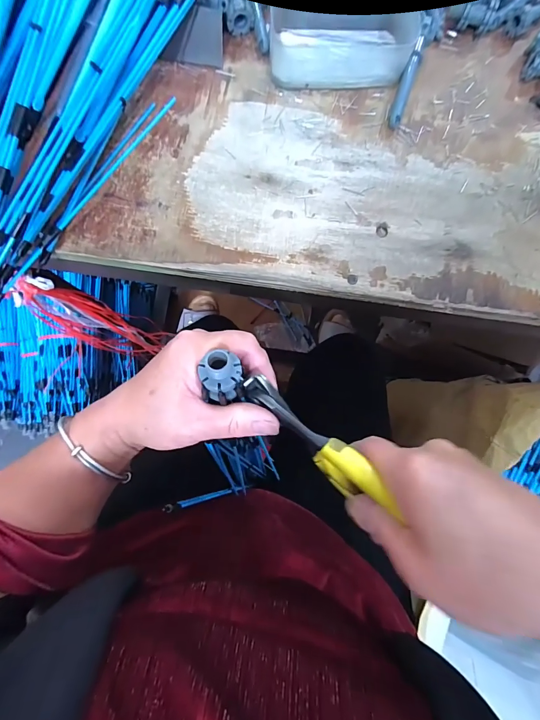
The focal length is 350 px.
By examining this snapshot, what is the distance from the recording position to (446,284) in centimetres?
28.8

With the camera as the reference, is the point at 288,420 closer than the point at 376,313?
Yes

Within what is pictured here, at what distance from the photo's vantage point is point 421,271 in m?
0.29

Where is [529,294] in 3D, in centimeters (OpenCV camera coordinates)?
(21.5, -5.5, 29.0)

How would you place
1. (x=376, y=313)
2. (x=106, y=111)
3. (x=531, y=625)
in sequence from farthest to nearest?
(x=376, y=313), (x=106, y=111), (x=531, y=625)

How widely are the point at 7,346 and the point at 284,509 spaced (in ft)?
2.37

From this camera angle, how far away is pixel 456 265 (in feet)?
0.96

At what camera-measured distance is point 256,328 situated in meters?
1.09

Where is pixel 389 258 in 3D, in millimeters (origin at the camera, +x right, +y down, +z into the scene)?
(100, -85, 291)

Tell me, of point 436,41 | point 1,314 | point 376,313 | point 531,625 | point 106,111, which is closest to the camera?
point 531,625

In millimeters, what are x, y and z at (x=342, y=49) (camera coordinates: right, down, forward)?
(60, -256, 289)

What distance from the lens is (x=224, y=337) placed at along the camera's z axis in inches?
8.27

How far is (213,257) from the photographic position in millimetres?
286

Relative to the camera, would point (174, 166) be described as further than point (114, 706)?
Yes

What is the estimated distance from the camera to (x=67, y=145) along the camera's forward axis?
260 mm

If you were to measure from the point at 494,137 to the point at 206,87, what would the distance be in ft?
0.84

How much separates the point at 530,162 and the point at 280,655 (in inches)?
16.42

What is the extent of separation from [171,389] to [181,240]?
5.60 inches

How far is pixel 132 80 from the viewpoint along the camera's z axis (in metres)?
0.27

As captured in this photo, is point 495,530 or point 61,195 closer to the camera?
point 495,530

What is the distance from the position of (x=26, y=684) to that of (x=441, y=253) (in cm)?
36.3

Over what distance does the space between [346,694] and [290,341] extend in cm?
94.0

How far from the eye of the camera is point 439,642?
0.39 meters
